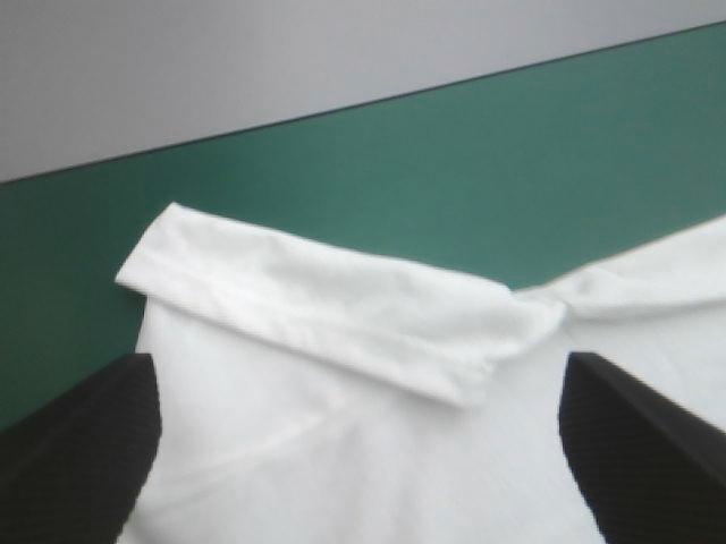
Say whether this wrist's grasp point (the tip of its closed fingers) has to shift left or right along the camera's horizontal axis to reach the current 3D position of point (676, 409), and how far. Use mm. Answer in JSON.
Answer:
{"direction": "right", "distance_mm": 50}

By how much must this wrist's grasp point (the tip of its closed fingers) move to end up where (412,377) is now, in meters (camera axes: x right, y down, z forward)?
(0.024, 0.032, 0.146)

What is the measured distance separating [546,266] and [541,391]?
2.47 inches

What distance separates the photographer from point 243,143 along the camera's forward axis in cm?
31.9

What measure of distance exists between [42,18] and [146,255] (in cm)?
19.4

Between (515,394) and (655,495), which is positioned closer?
(655,495)

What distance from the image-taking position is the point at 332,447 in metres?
0.254

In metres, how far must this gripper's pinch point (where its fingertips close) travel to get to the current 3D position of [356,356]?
0.152

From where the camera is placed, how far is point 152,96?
1.115ft

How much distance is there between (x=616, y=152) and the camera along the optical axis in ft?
1.021

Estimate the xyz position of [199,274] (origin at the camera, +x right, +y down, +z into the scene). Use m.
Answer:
(-0.080, 0.016, 0.283)

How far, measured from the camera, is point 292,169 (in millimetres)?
312

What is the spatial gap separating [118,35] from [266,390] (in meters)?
0.249

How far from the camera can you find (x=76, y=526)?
0.291 ft

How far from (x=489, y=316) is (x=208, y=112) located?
20.1cm

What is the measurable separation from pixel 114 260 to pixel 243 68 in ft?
0.466

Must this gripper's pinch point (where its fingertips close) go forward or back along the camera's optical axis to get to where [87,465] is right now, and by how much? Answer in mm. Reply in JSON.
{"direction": "back", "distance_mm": 28}

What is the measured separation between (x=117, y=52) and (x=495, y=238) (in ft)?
0.848

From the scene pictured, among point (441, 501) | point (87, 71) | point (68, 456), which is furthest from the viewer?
point (87, 71)

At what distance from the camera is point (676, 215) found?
29.9 centimetres

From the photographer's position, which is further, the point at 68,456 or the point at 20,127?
the point at 20,127

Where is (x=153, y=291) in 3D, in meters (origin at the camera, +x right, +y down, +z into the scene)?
(-0.103, 0.024, 0.283)

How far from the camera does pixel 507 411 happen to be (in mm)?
261

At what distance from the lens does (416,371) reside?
0.877 ft

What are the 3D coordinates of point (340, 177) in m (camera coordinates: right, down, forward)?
(-0.010, -0.037, 0.310)

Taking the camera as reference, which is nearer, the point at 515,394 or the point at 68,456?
the point at 68,456

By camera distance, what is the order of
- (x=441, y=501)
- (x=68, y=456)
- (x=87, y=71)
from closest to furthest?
(x=68, y=456) < (x=441, y=501) < (x=87, y=71)
